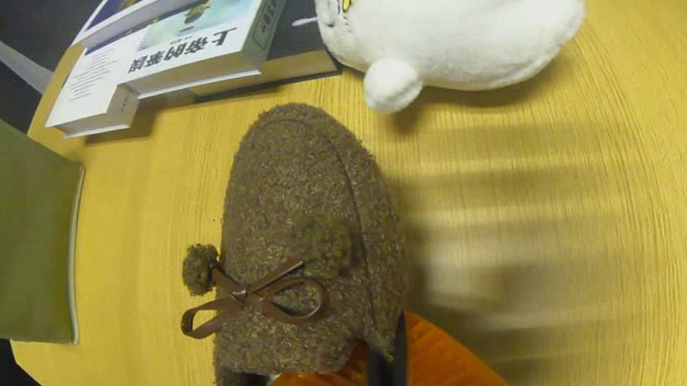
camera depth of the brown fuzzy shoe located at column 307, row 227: 4.7 in
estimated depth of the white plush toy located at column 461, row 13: 6.8 in
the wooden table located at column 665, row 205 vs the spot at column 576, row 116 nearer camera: the wooden table located at column 665, row 205
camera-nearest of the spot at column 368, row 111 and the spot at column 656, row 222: the spot at column 656, row 222
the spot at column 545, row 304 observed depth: 7.6 in
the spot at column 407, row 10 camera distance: 7.2 in
